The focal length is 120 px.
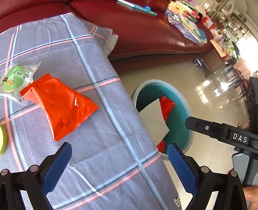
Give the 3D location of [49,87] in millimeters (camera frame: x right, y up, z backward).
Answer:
(-116, 27, -148)

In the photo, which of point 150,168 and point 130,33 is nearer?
point 150,168

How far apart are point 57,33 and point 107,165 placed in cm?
32.6

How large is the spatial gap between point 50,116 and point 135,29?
0.579 m

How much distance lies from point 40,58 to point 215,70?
2024 millimetres

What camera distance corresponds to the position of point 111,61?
0.537 m

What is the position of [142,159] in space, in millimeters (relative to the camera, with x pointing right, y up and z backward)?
(23, -89, -183)

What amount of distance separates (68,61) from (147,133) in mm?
205

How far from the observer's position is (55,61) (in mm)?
196

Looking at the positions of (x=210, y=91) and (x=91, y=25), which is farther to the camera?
(x=210, y=91)

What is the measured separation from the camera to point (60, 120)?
13.7 cm

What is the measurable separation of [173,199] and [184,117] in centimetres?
27.7

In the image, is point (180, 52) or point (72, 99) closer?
point (72, 99)

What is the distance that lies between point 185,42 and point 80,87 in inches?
37.55

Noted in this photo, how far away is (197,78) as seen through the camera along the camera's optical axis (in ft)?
4.760

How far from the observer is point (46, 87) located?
14.4cm

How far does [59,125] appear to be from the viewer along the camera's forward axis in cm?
13.6

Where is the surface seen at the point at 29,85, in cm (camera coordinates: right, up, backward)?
(-14.1, 3.0, -12.8)

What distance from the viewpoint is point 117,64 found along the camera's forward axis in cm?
60.0

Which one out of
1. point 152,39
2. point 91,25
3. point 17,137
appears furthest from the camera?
point 152,39

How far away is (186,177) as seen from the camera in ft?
0.227

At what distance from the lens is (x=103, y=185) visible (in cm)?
14.2

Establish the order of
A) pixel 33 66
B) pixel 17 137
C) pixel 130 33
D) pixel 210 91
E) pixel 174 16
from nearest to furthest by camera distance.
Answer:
pixel 17 137 < pixel 33 66 < pixel 130 33 < pixel 174 16 < pixel 210 91
